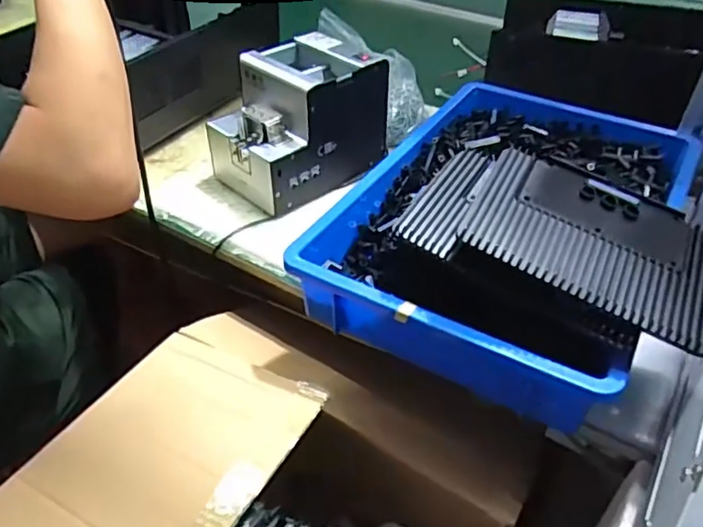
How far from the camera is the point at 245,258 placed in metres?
0.658

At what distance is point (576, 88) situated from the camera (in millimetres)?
857

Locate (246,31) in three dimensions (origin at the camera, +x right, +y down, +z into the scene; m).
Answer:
(-0.149, -0.329, 0.851)

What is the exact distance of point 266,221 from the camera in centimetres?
68.1

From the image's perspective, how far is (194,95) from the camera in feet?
2.729

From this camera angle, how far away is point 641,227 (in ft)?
1.544

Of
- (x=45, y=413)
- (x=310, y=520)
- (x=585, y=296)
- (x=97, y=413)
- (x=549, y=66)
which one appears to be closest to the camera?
(x=585, y=296)

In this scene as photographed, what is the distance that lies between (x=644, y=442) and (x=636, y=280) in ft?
0.460

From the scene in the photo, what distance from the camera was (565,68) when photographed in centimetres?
85.4

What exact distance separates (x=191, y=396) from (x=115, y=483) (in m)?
0.097

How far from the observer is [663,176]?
26.47 inches

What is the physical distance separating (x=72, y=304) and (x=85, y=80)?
1.467 ft

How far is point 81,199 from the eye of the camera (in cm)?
47.5

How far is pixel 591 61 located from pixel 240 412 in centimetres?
67.7

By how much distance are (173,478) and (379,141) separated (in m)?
0.447

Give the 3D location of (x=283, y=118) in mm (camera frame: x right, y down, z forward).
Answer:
(-77, -165, 682)

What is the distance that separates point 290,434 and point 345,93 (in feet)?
1.216

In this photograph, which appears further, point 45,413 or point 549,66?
point 549,66

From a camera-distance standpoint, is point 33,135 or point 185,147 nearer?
point 33,135

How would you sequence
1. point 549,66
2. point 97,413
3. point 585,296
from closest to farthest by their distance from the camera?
point 585,296, point 97,413, point 549,66

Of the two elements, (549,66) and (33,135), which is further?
(549,66)

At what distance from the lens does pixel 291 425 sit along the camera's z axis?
518 mm

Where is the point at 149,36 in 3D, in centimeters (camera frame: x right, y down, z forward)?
(-26.7, -30.1, 79.5)
